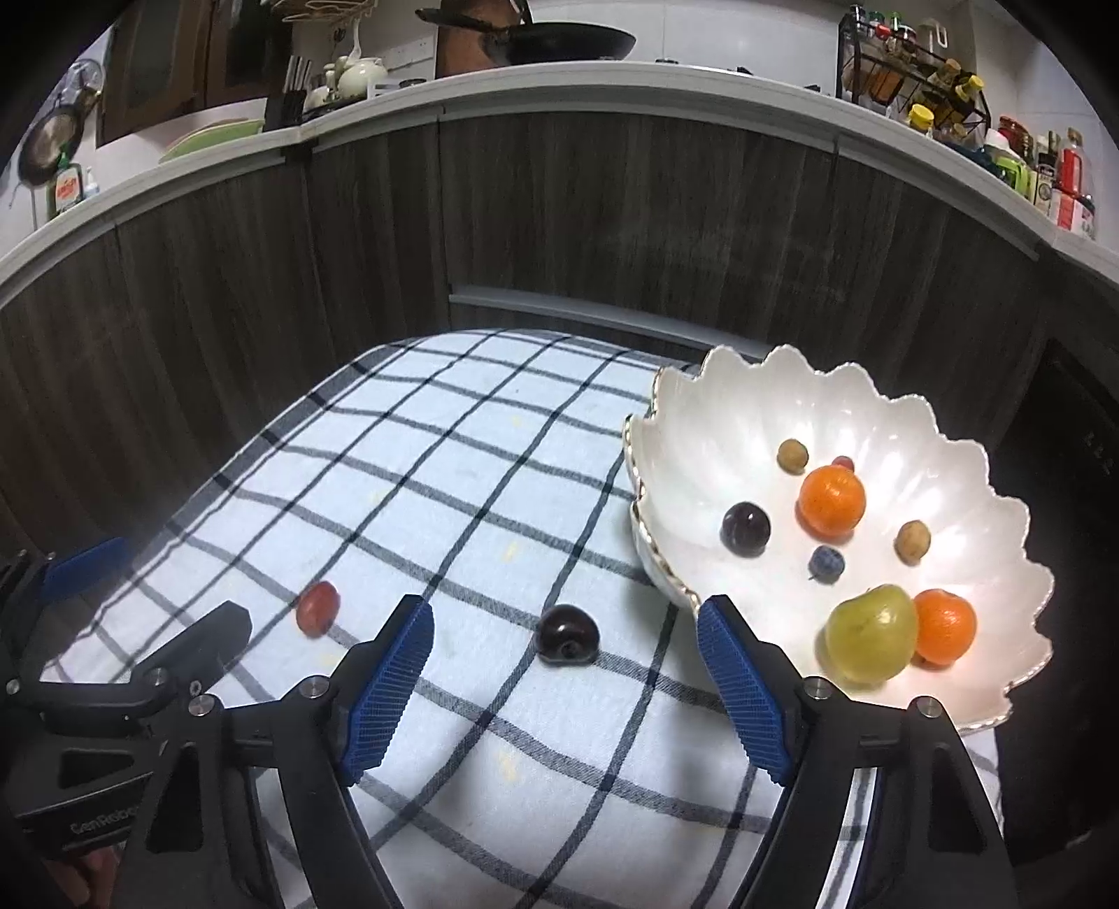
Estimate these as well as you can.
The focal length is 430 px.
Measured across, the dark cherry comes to 2.9 cm.
